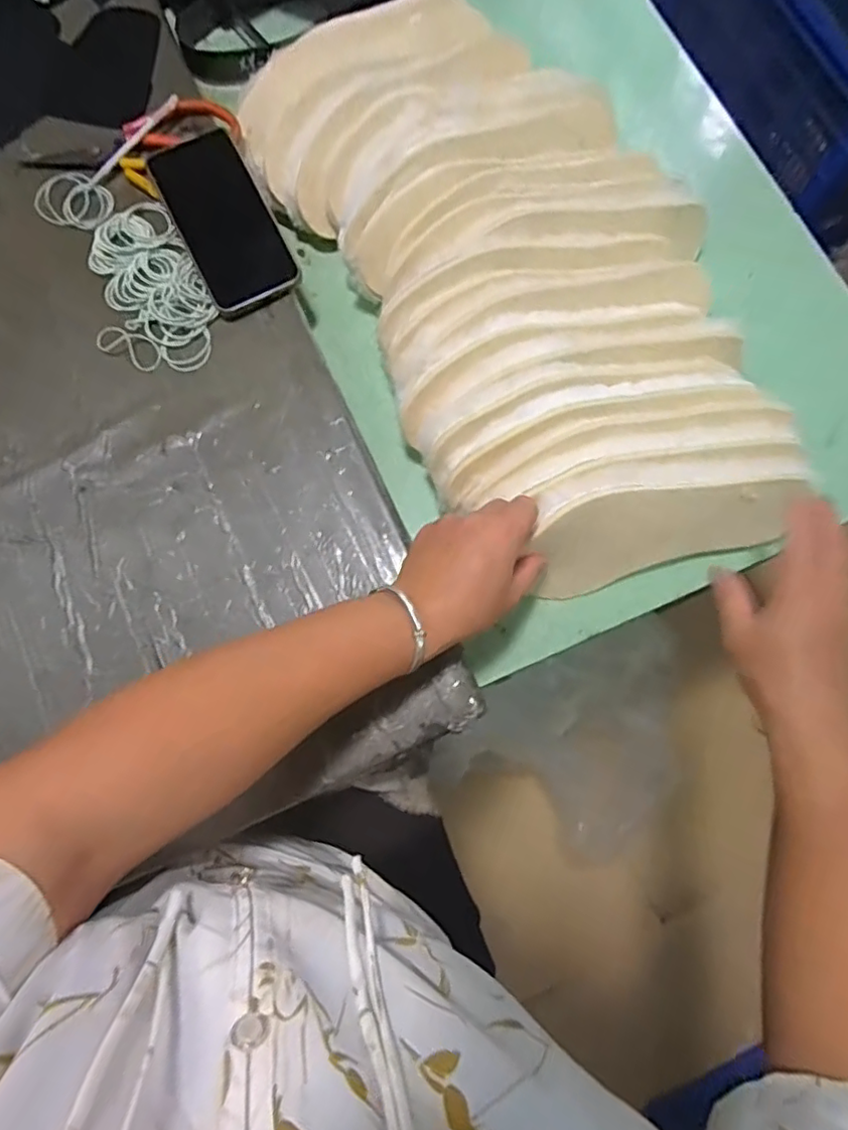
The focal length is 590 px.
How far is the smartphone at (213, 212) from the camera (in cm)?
49.3
